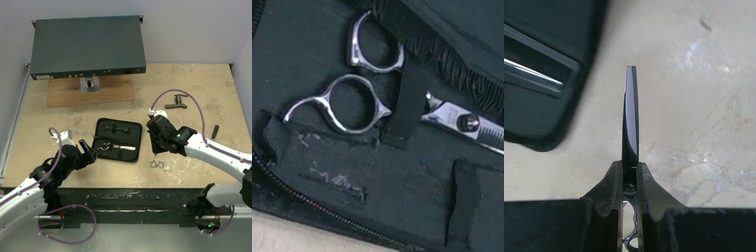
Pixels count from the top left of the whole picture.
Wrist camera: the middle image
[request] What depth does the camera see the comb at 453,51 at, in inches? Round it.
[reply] 10 inches.
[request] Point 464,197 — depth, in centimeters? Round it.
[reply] Maybe 26 centimeters.
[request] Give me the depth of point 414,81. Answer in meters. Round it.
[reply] Its depth is about 0.24 meters.
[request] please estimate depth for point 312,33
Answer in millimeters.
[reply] About 210 millimeters from the camera.
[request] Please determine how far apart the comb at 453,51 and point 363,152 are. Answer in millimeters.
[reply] About 66 millimeters.
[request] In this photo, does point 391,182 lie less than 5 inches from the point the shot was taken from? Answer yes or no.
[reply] no
